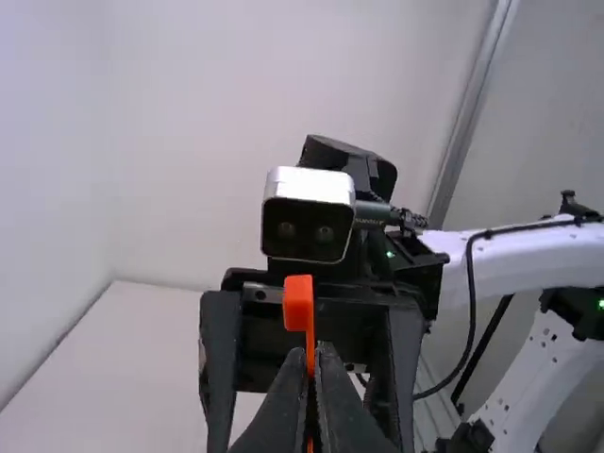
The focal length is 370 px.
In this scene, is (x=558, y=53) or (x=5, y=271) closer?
(x=5, y=271)

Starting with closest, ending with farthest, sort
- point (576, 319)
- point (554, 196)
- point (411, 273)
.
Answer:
1. point (411, 273)
2. point (576, 319)
3. point (554, 196)

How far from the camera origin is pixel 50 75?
2.022 feet

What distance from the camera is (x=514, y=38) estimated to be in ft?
2.563

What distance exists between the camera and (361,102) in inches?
32.87

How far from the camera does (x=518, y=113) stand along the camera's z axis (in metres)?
0.846

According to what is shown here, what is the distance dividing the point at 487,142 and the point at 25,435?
1.048m

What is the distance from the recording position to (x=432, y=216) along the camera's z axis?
92.4cm

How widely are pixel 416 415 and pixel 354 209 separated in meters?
0.665

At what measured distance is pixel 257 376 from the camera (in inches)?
8.04

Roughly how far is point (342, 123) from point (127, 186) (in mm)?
532

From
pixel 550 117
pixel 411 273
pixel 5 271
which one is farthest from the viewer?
pixel 550 117

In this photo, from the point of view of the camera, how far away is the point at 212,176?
88.4 centimetres

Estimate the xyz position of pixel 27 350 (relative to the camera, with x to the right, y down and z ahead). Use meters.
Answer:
(-0.504, 0.215, 0.651)

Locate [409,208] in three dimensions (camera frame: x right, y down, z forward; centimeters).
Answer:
(25.3, -5.6, 94.4)

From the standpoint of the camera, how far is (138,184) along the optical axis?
881 mm

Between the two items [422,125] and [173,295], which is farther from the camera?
[173,295]

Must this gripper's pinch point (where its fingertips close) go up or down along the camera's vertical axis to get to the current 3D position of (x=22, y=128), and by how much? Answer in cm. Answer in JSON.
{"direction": "up", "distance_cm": 19.2}

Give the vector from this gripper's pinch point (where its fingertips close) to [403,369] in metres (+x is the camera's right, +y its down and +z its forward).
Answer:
(0.041, 0.027, 0.068)

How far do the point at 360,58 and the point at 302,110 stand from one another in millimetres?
169

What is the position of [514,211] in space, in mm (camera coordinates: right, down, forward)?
(529, -47, 946)

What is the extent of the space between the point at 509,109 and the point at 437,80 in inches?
7.22

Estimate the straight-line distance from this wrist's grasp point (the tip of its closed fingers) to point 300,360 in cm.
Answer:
1.5

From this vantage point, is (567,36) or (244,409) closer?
(244,409)

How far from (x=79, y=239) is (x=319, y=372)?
86.6 centimetres

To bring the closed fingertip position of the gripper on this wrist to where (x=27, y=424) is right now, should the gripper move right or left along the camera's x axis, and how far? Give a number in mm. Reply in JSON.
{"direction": "left", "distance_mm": 440}

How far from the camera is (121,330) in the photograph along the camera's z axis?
79.8cm
